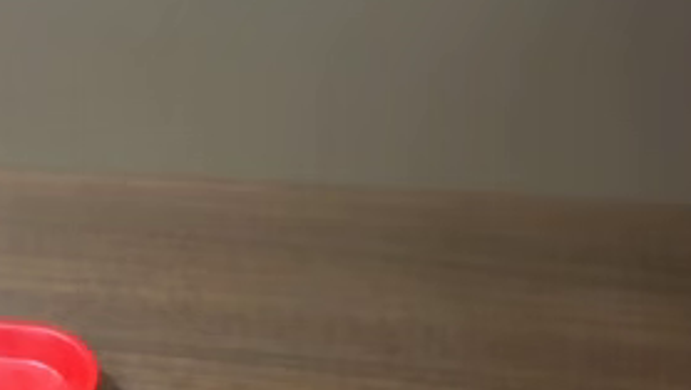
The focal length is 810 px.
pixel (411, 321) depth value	45.9 centimetres.
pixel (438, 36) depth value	58.1 centimetres.
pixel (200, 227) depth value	53.6 centimetres.
